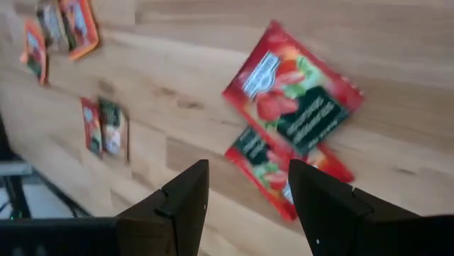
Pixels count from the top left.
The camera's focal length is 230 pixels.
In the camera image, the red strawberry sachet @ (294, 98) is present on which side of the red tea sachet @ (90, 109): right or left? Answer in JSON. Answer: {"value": "right"}
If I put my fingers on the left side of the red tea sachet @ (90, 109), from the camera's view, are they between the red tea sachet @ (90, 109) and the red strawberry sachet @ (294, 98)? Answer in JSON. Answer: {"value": "no"}
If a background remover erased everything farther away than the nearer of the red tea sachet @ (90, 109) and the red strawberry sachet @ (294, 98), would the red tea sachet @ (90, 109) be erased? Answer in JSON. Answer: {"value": "yes"}
